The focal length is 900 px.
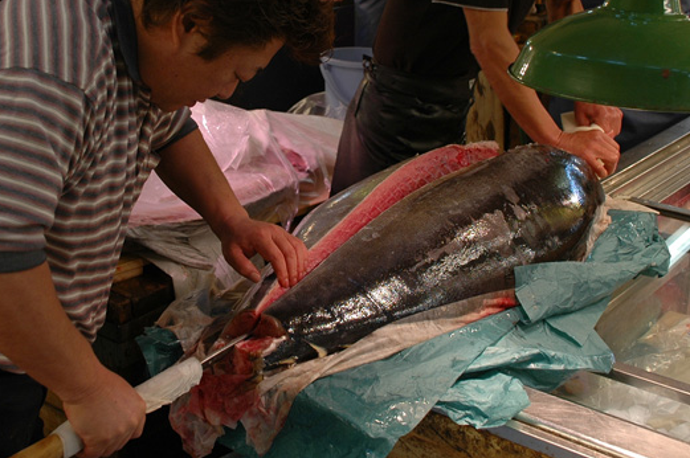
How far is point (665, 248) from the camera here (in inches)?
98.2

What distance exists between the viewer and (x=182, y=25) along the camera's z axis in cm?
142

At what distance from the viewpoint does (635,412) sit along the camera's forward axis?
2.13 metres

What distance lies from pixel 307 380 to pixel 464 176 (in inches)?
33.3

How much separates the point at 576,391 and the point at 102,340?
3.91 ft

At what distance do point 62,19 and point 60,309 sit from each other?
0.45 metres

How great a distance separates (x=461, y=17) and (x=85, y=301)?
5.94 feet

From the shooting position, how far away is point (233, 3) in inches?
53.9

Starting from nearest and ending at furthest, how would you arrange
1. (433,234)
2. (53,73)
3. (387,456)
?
(53,73) → (387,456) → (433,234)

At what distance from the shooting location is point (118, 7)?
1.42 metres

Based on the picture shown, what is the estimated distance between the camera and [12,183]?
1267mm

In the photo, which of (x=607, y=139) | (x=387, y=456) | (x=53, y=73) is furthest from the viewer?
(x=607, y=139)

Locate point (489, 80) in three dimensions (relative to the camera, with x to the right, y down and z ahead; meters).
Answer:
(0.45, -0.46, 2.78)

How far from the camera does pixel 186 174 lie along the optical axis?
2011 mm

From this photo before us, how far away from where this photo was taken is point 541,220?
2.37 metres

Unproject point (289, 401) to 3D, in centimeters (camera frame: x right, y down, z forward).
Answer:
(-11, 34, 181)

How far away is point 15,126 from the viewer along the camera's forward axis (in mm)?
1266

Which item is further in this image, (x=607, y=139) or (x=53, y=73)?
(x=607, y=139)

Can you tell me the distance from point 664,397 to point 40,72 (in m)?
1.59

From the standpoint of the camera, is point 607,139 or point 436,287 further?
point 607,139

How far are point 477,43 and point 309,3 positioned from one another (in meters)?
1.39

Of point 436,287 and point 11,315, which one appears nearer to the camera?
point 11,315

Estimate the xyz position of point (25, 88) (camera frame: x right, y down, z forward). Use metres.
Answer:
(-0.46, -0.20, 1.27)
